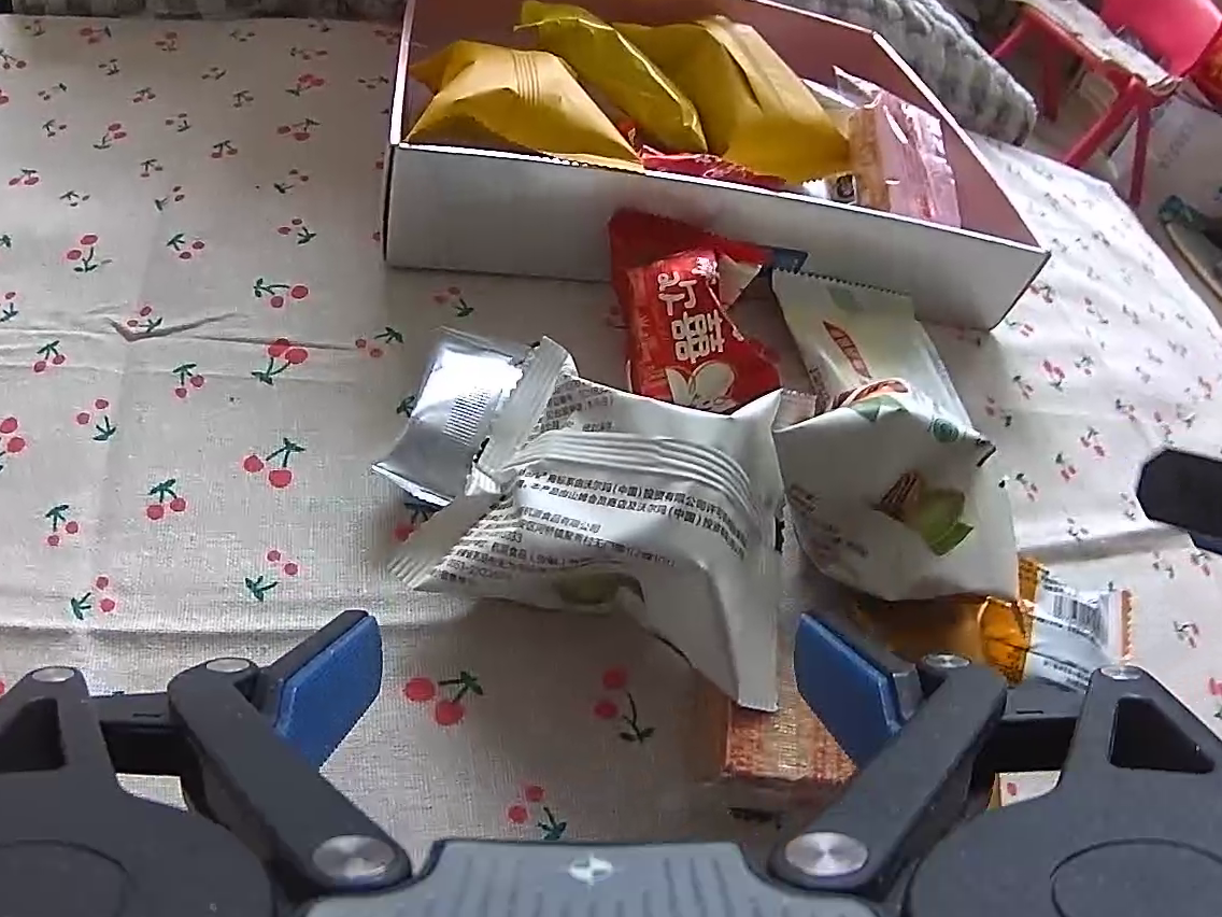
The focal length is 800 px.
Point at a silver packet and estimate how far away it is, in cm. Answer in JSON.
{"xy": [471, 377], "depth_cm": 20.9}
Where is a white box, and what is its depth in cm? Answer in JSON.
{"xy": [459, 211], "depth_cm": 23.7}
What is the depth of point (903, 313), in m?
0.279
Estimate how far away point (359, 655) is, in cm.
12.4
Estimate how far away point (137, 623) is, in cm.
16.4
